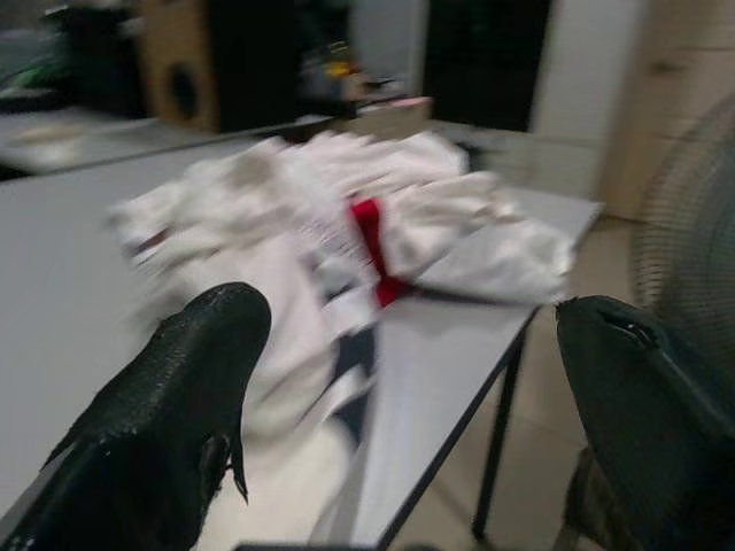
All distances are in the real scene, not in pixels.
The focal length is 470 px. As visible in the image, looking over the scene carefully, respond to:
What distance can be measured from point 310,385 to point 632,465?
0.587ft

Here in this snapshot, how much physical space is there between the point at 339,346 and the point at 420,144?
0.958 feet

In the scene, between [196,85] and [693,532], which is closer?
[693,532]

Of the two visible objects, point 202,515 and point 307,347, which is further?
point 307,347

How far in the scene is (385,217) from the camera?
1.255 ft

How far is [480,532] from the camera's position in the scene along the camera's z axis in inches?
35.59

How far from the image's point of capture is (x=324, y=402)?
0.770 ft

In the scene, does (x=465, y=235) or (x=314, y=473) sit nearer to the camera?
(x=314, y=473)

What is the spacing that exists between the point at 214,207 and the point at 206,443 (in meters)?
0.35

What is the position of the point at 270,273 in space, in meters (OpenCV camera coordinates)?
(-0.064, -0.002, 0.296)

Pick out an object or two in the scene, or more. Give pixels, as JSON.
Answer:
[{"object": "red band", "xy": [373, 248]}]

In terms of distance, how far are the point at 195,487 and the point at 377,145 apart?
1.582 feet

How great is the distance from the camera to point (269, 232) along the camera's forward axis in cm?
34.6

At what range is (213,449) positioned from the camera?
73 millimetres

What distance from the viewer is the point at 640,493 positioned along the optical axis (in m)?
0.07

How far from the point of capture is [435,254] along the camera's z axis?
368 millimetres

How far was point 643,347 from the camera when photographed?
7.1 centimetres

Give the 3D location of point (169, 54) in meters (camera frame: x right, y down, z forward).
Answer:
(-0.406, -0.450, 0.936)
